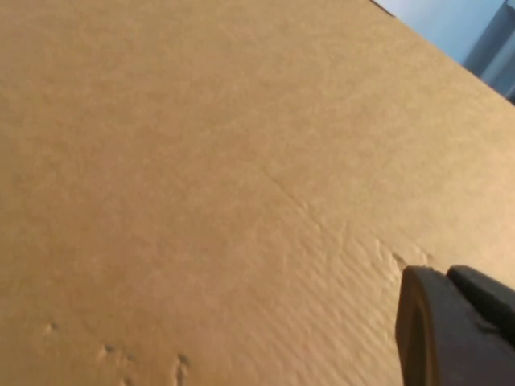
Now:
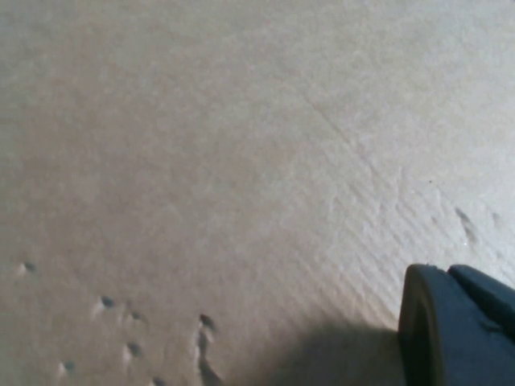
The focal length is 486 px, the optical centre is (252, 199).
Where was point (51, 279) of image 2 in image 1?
[69, 334]
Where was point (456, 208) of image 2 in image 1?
[393, 253]
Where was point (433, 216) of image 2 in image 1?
[372, 261]
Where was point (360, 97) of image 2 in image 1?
[312, 168]
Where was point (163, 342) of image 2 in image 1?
[151, 376]
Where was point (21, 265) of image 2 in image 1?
[48, 325]
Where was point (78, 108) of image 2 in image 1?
[86, 203]
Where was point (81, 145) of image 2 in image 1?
[89, 232]
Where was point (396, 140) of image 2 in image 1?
[342, 201]
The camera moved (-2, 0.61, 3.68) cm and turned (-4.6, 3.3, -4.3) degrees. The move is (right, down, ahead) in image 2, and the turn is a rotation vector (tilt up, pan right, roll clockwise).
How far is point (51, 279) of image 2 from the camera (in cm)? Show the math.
Same point in image 1: (69, 334)
Lens distortion: small
Corrected for the turn = (69, 334) rotated by (4.6, -3.3, 4.3) degrees = (32, 280)
Disparity in x = 32 − 51 = -19 px
Pixels from centre = 32 − 252 = -220 px
Depth = (focal length × move right − pixels from centre × move ahead) ÷ disparity = (486 × (-2) − (-220) × 3.68) ÷ (-19) = (-972 − (-809.6)) ÷ (-19) = -162.4 ÷ (-19) = 8.5 cm
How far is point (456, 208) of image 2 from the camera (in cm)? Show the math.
Same point in image 1: (393, 253)
Lens distortion: small
Corrected for the turn = (393, 253) rotated by (4.6, -3.3, 4.3) degrees = (359, 222)
Disparity in x = 359 − 456 = -97 px
Pixels from centre = 359 − 252 = 107 px
Depth = (focal length × move right − pixels from centre × move ahead) ÷ disparity = (486 × (-2) − 107 × 3.68) ÷ (-97) = (-972 − 393.76) ÷ (-97) = -1365.76 ÷ (-97) = 14.1 cm
